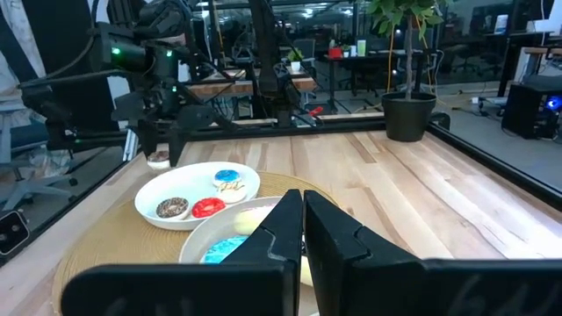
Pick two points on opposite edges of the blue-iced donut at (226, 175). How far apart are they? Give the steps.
Physical span: about 4.4 cm
Edges: (213, 179), (238, 173)
Span in the image = sqrt((238 - 213)^2 + (179 - 173)^2) = 26 px
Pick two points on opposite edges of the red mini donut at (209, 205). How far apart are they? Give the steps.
Physical span: about 4.6 cm
Edges: (191, 212), (223, 201)
Span in the image = sqrt((223 - 191)^2 + (212 - 201)^2) = 34 px
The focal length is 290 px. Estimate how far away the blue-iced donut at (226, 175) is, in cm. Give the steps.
Distance = focal length * physical span / span in the image = 290 * 4.4 / 26 = 49.1 cm
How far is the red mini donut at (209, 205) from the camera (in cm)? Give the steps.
Distance = focal length * physical span / span in the image = 290 * 4.6 / 34 = 39.2 cm
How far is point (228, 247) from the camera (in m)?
0.293
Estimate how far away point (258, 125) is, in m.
0.795
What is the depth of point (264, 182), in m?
0.517
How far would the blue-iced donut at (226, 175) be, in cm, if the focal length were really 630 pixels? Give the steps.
Distance = focal length * physical span / span in the image = 630 * 4.4 / 26 = 106.6 cm
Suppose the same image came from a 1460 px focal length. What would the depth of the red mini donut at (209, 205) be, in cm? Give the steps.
Distance = focal length * physical span / span in the image = 1460 * 4.6 / 34 = 197.5 cm
